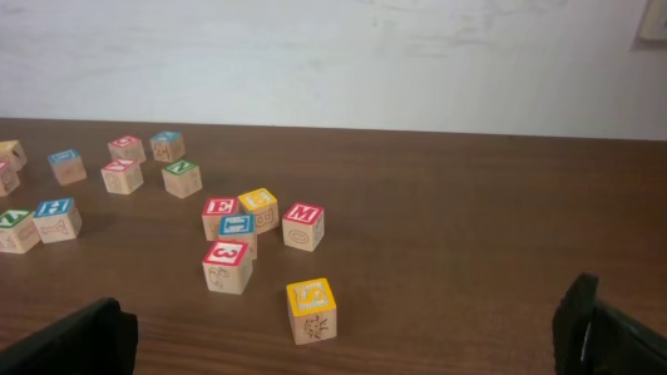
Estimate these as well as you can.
Operator: What's the depth of the spot at pixel (297, 232) in this frame (cm)?
Robot: 37.4 centimetres.
Operator: Give me the depth of the spot at pixel (223, 4). Give it in cm.
Robot: 55.1 centimetres.
Operator: Estimate how far the spot at pixel (297, 232) lies from the spot at pixel (277, 35) in the physical scene. Give it in cm.
Robot: 32.3 centimetres.
Operator: What depth does the camera see the spot at pixel (44, 359) at (cm)?
Robot: 6.4 centimetres.
Operator: Camera-wise, the spot at pixel (304, 252) or the spot at pixel (277, 35), which is closer?
Robot: The spot at pixel (304, 252).
Operator: Depth of the spot at pixel (357, 223) from the viewer (cm)?
Robot: 41.8 centimetres.
Operator: Work out how far the spot at pixel (393, 58) is from the camera's viewpoint. Give it in cm.
Robot: 56.9 centimetres.
Operator: Q: distance between the spot at pixel (304, 252) and the spot at pixel (223, 4) (cm)?
Robot: 37.9 centimetres.
